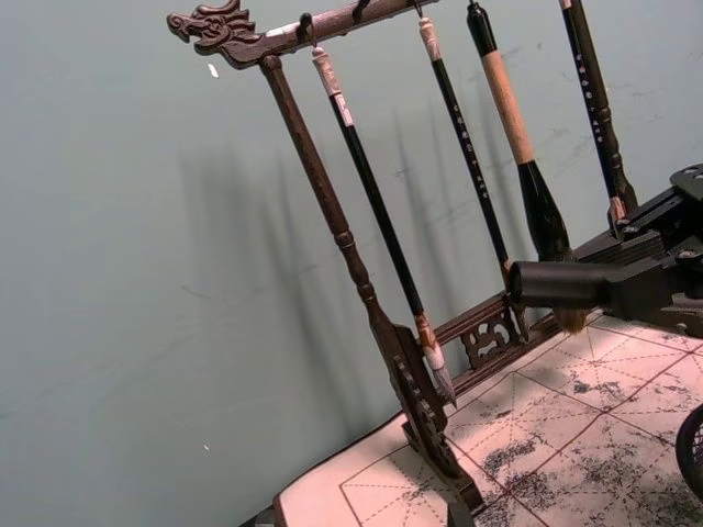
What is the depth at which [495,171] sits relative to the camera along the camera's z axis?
1.460 ft

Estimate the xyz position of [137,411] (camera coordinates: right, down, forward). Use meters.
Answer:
(-0.179, 0.122, 0.361)

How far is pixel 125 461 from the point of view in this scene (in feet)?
1.181

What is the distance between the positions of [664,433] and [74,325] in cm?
42.7

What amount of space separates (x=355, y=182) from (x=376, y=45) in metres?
0.124

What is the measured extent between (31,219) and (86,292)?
0.221 ft

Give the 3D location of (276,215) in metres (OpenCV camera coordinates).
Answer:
(-0.066, -0.044, 0.383)

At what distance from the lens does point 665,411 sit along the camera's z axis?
0.919 feet

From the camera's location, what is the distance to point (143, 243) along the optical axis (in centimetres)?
35.3

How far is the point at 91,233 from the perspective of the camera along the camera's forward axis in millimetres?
339

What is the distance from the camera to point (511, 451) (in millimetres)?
303

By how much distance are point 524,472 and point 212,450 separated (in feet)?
0.841

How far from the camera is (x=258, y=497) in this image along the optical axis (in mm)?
394

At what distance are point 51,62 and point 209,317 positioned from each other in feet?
0.741

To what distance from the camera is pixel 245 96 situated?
0.360 meters

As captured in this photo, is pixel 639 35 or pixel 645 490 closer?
pixel 645 490

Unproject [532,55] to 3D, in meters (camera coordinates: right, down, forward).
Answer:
(0.193, -0.224, 0.456)

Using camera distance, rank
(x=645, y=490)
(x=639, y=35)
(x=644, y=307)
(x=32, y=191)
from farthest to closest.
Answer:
(x=639, y=35) → (x=32, y=191) → (x=645, y=490) → (x=644, y=307)

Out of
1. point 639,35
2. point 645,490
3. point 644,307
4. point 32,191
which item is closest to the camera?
point 644,307

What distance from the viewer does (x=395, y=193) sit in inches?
16.15

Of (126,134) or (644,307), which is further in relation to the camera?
(126,134)

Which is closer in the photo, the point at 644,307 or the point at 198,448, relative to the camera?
the point at 644,307

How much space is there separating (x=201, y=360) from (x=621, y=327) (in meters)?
0.374
